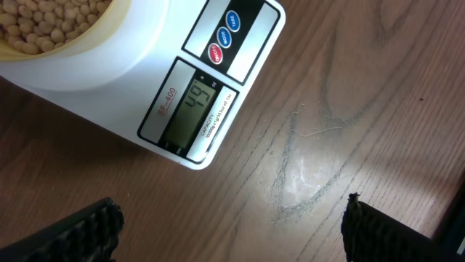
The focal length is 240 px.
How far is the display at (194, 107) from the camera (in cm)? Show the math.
Real size ≈ 5.2 cm
Endpoints: (175, 143), (206, 85)
Size in the image = √((206 − 175)² + (143 − 85)²) = 66 px
Depth = focal length × real size ÷ size in the image = 240 × 5.2 ÷ 66 = 18.9 cm
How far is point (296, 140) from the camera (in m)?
0.218
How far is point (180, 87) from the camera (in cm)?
18.0
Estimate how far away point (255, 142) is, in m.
0.213
